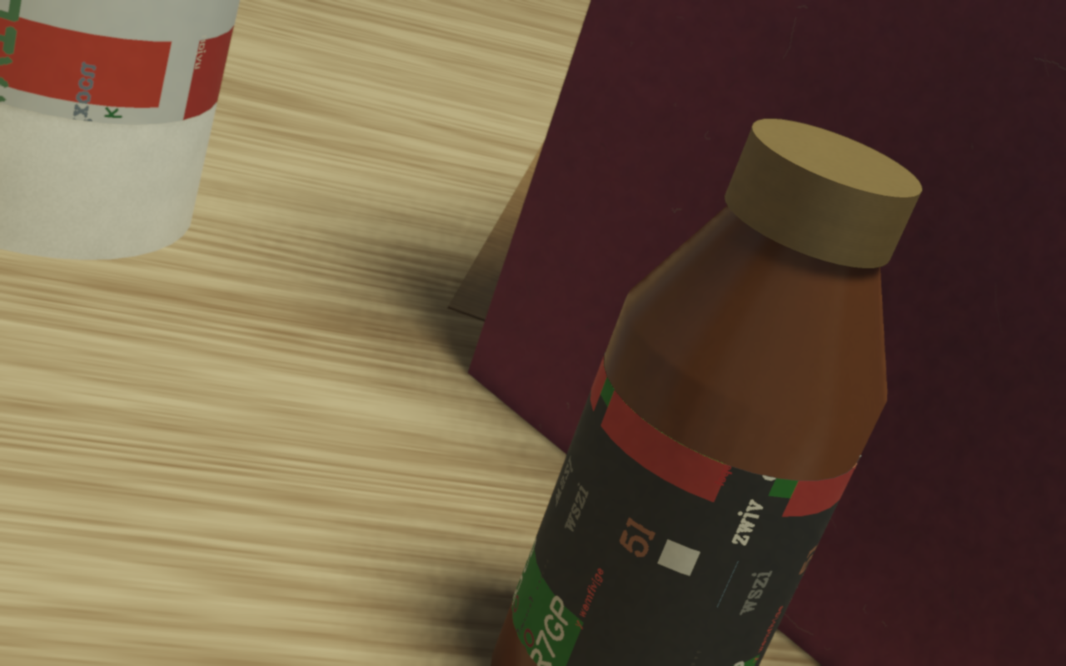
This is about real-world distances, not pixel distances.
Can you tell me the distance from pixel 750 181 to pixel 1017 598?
0.112m

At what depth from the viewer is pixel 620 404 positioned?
245mm

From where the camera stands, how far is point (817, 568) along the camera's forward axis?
1.038ft

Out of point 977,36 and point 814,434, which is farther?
point 977,36

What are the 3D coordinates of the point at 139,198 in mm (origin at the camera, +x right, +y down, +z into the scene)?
(-106, -36, 382)

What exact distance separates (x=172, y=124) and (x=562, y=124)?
106 mm

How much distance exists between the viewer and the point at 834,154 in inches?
9.34

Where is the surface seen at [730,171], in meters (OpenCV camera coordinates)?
(0.045, -0.037, 0.320)

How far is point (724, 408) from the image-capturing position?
231 millimetres

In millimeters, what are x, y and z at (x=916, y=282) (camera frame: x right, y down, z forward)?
(79, -10, 291)

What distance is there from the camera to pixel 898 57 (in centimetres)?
28.8

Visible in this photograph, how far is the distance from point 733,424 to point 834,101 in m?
0.098

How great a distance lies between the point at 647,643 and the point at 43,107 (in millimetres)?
209

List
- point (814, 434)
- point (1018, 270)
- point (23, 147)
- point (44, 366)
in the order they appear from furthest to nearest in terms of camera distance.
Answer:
point (23, 147) > point (44, 366) > point (1018, 270) > point (814, 434)

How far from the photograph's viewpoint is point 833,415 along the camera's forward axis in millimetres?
233

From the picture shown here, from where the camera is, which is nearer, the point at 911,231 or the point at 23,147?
the point at 911,231

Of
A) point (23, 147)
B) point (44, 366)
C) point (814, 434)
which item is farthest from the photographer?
point (23, 147)

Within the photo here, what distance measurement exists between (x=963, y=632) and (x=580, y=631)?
0.089m

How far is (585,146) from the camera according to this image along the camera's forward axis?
350 millimetres

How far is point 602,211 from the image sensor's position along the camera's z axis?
34.8 centimetres

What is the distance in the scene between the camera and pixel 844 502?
0.309 meters

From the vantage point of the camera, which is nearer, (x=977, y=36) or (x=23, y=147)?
(x=977, y=36)

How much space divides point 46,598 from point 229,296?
0.138 m
